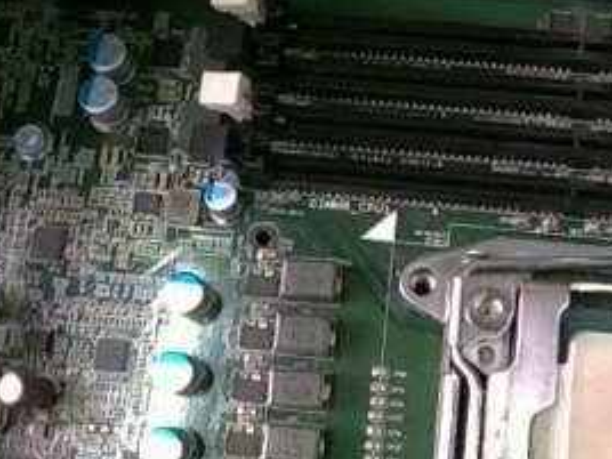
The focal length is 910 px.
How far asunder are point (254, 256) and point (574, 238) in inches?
2.47

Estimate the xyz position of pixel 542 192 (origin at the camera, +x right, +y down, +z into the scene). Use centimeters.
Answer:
(4.6, -0.7, 17.5)

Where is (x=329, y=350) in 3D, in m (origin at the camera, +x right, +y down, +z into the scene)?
(0.005, 0.023, 0.170)

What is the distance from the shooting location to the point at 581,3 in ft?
0.603

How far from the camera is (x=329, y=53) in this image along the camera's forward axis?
0.186 metres

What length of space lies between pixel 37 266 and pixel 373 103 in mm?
75

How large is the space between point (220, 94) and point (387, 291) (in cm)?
4.9

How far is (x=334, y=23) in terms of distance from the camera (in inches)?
7.33

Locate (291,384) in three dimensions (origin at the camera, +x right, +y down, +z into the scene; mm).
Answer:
(-3, 29, 167)

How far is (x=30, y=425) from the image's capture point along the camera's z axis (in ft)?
0.579

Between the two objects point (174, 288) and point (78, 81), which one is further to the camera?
point (78, 81)

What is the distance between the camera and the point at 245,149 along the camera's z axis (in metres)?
0.170

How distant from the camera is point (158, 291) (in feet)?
0.590

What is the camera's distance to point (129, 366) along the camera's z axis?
0.177 metres

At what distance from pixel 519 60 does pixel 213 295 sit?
7.7 centimetres

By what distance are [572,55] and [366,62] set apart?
41 millimetres

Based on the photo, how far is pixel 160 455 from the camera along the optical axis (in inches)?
6.48

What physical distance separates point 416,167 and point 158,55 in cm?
5.9

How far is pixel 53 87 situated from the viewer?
192 millimetres
